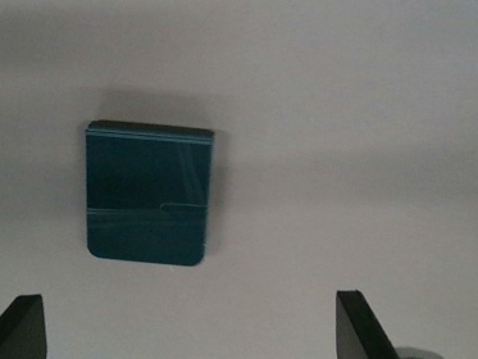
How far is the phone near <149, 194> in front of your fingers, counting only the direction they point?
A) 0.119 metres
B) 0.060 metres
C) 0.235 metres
A

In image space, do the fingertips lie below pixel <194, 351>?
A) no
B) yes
A

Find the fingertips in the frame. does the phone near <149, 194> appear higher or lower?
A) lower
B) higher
B

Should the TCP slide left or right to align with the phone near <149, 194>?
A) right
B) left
B

